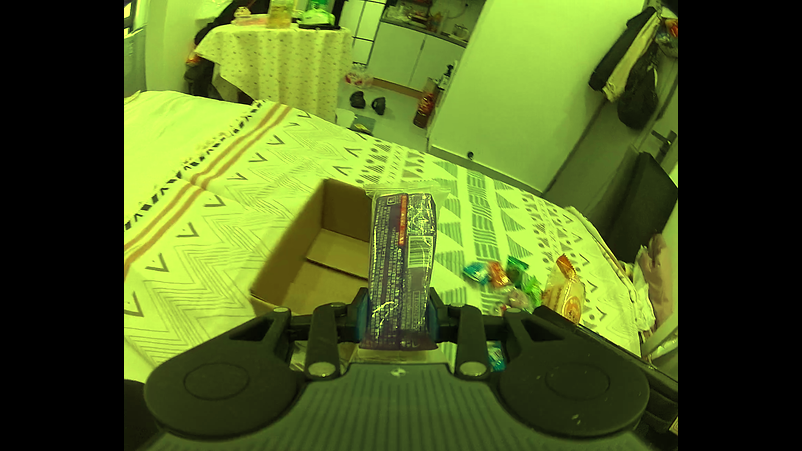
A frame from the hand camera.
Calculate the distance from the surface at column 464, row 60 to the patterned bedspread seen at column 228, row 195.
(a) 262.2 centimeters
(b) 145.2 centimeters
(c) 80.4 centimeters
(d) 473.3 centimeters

(b)

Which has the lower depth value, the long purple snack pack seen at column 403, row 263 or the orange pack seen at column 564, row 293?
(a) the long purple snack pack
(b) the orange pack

(a)

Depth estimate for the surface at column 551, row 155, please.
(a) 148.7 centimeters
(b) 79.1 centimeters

(a)

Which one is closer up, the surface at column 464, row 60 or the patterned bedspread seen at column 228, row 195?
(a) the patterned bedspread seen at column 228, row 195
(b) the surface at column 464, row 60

(a)

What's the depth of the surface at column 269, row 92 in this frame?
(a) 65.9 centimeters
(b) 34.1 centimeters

(a)

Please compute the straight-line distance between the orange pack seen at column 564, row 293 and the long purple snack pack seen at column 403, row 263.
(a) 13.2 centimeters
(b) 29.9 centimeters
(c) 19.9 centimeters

(a)

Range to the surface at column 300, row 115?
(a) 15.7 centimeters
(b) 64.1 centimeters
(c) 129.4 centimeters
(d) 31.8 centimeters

(b)

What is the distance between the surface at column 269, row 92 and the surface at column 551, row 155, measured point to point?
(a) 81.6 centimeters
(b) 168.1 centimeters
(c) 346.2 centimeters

(b)

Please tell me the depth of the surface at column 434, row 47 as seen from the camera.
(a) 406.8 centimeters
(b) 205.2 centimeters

(b)

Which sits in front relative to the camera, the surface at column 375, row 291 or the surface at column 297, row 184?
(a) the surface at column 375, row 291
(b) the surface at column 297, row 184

(a)

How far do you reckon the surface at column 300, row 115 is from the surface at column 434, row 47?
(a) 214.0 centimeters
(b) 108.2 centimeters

(a)

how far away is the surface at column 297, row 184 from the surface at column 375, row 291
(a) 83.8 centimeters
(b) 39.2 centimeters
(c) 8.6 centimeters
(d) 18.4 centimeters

(b)

